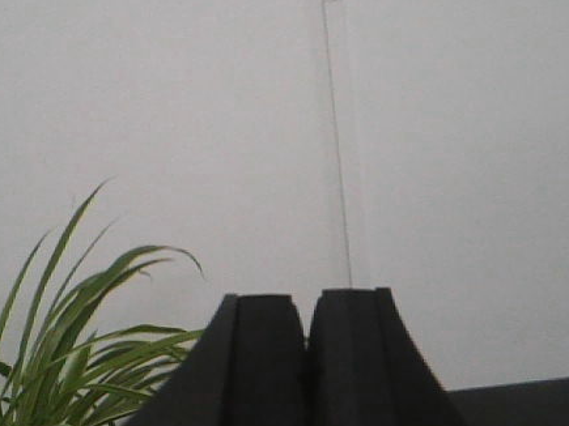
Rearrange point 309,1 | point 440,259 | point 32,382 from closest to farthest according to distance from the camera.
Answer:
point 32,382, point 309,1, point 440,259

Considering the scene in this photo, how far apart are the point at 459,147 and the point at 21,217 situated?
59.6cm

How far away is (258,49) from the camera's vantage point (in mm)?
850

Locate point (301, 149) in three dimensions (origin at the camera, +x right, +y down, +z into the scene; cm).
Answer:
(2.3, -8.6, 87.1)

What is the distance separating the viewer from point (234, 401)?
0.091 metres

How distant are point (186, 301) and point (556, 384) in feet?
1.729

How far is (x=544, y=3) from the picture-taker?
858mm

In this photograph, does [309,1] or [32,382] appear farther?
[309,1]

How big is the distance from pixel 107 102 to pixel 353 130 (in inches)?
12.95

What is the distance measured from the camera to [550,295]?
91.4 cm

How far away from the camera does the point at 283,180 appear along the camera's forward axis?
87.5 cm

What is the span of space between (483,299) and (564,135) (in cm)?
25.6

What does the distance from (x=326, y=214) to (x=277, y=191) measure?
0.074 meters

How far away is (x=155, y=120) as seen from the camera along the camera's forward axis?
0.858 m

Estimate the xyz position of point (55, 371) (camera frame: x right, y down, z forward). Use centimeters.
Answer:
(-18.8, 13.0, 54.9)

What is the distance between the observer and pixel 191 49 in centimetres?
84.7

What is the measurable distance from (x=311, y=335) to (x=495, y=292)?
2.834 feet

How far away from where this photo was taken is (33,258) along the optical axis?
0.873 meters

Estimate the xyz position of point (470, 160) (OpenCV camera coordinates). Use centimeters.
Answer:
(25.7, -7.3, 88.3)

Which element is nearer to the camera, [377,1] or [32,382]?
[32,382]

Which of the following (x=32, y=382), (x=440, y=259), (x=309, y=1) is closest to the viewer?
(x=32, y=382)

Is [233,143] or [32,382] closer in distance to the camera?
[32,382]

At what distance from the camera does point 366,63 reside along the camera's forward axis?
86.0 centimetres
